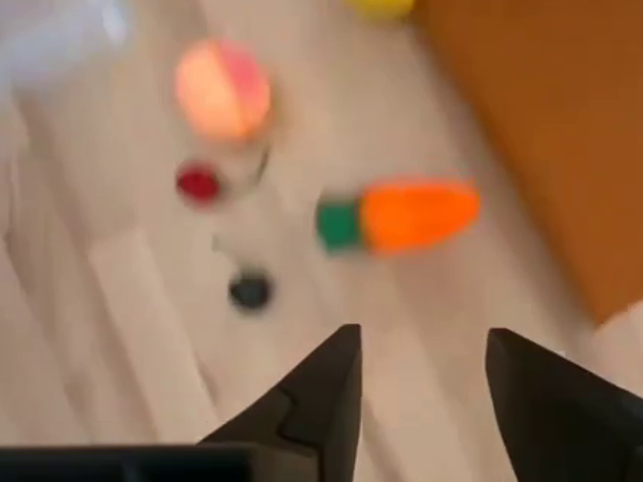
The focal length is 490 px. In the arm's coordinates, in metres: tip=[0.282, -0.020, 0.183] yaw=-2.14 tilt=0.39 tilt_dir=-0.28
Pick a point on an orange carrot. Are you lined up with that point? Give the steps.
Orange carrot: pixel (405, 217)
Going straight down, the gripper lands at: (426, 298)
Error right in the image ≈ -0.012 m
Error up in the image ≈ 0.047 m
Image right, in the arm's axes = (cos(yaw), sin(yaw)) = (cos(-2.14), sin(-2.14)) = (-0.539, -0.842)
Image up, in the arm's axes = (-sin(yaw), cos(yaw)) = (0.842, -0.539)
Move = error right * image right + error up * image up = -0.012 * (-0.539, -0.842) + 0.047 * (0.842, -0.539) = (0.046, -0.015) m
Target = tip + move = (0.282, -0.020) + (0.046, -0.015) = (0.328, -0.035) m
Length of the move = sqrt(0.046^2 + (-0.015)^2) = 0.048 m
Lined up (within 0.02 m)? 0.048 >= 0.02, so no
